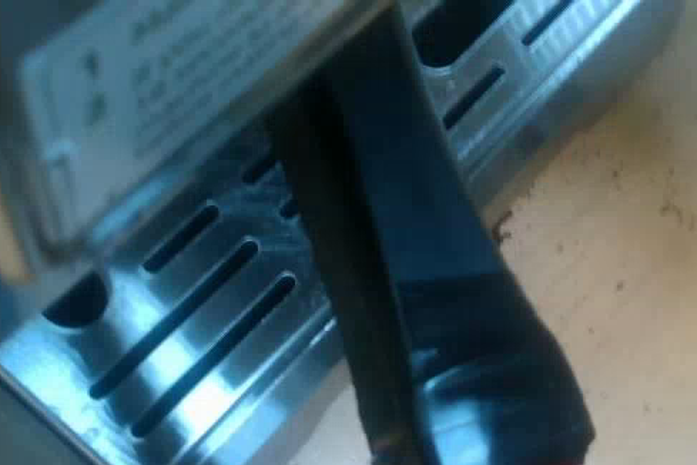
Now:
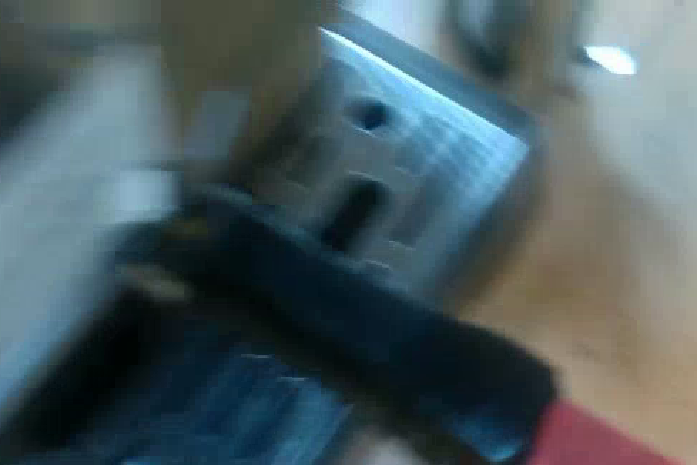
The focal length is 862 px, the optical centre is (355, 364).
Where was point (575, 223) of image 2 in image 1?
[665, 83]
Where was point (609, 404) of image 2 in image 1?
[667, 283]
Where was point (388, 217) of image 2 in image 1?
[497, 31]
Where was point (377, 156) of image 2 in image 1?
out of view
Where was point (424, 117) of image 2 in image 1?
out of view
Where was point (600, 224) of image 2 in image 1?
[691, 90]
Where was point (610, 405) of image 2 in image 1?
[668, 285]
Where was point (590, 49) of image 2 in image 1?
out of view
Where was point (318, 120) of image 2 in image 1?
out of view
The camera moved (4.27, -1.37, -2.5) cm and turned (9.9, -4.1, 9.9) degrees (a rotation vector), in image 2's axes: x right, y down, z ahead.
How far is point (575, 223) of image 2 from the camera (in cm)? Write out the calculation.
Match in image 1: (665, 83)
Lens distortion: small
Without the rotation = (665, 83) rotated by (-9.9, 4.1, -9.9) degrees = (681, 182)
Parallax in x = 681 − 575 = 106 px
Pixels from centre = 681 − 355 = 326 px
Depth = (focal length × move right − pixels from centre × move ahead) / parallax = (862 × 4.27 − 326 × (-2.5)) / 106 = (3680.74 − (-815)) / 106 = 4495.74 / 106 = 42.4 cm
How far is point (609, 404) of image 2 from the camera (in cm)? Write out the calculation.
Match in image 1: (667, 283)
Lens distortion: small
Without the rotation = (667, 283) rotated by (-9.9, 4.1, -9.9) degrees = (730, 372)
Parallax in x = 730 − 609 = 121 px
Pixels from centre = 730 − 355 = 375 px
Depth = (focal length × move right − pixels from centre × move ahead) / parallax = (862 × 4.27 − 375 × (-2.5)) / 121 = (3680.74 − (-937.5)) / 121 = 4618.24 / 121 = 38.2 cm
